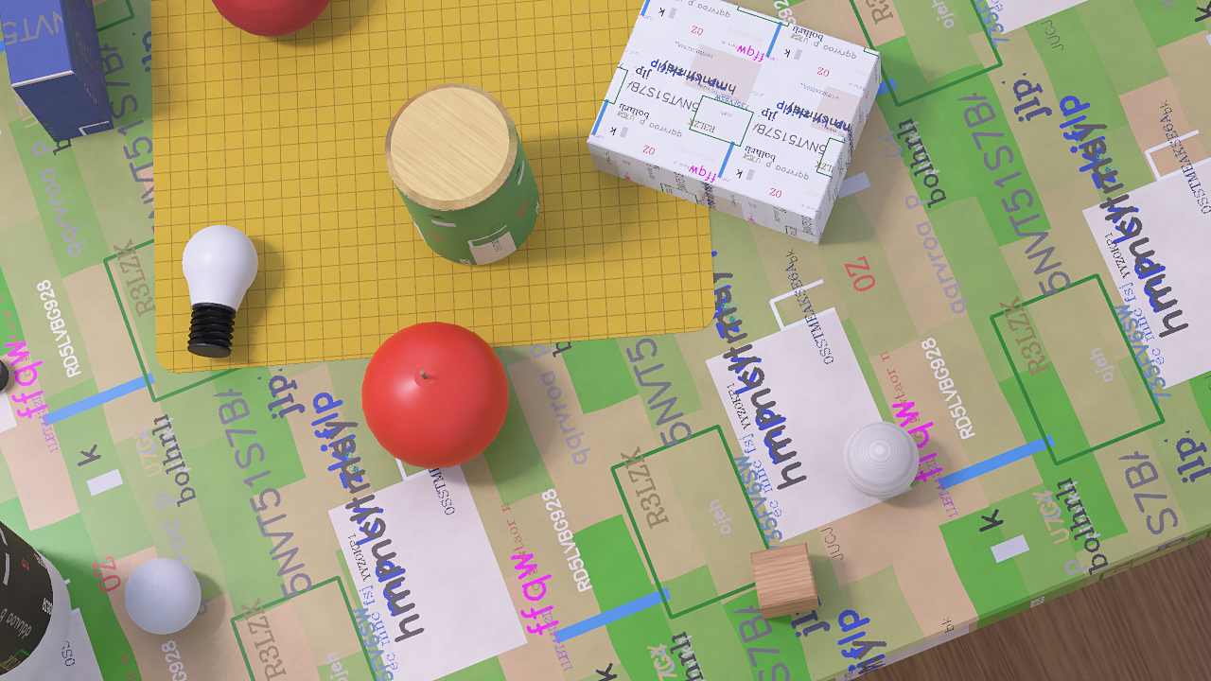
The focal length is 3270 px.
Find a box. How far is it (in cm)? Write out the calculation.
Pixel: (736, 113)
Opposite edges: (617, 69), (853, 150)
Size in pixels = √((853 − 617)² + (150 − 69)²) = 250 px
Actual size ≈ 14.3 cm
Depth = focal length × actual size ÷ size in pixels = 3270 × 14.3 ÷ 250 = 187.0 cm
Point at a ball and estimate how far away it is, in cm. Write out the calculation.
Pixel: (880, 459)
Opposite edges: (842, 463), (918, 456)
Size in pixels = √((918 − 842)² + (463 − 456)²) = 76 px
Actual size ≈ 4.2 cm
Depth = focal length × actual size ÷ size in pixels = 3270 × 4.2 ÷ 76 = 180.7 cm
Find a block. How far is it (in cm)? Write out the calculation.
Pixel: (784, 581)
Opposite edges: (778, 548), (790, 613)
Size in pixels = √((790 − 778)² + (613 − 548)²) = 66 px
Actual size ≈ 3.6 cm
Depth = focal length × actual size ÷ size in pixels = 3270 × 3.6 ÷ 66 = 178.4 cm
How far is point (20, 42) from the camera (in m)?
1.859
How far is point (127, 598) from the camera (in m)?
1.826
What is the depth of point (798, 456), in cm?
184.5
